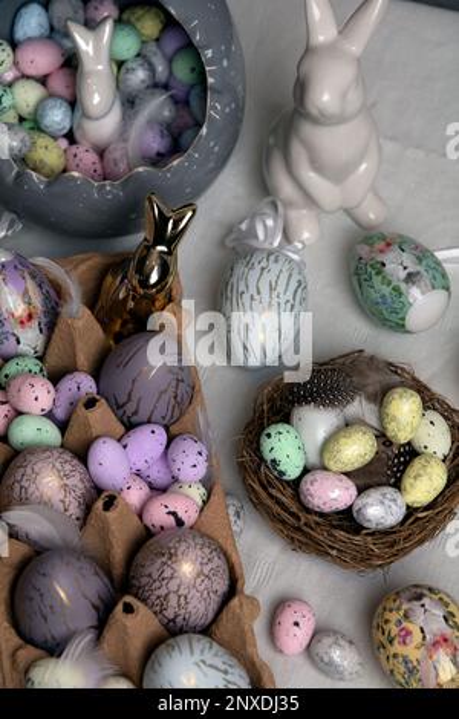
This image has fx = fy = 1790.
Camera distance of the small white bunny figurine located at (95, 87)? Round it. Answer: Approximately 94 centimetres.
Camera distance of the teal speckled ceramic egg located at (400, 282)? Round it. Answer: Approximately 94 centimetres.
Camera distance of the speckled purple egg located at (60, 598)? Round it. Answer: Approximately 78 centimetres.
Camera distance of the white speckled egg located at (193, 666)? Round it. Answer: Approximately 77 centimetres.
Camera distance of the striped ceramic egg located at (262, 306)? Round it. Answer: Approximately 94 centimetres.
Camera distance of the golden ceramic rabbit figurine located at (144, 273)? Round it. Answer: Approximately 88 centimetres.
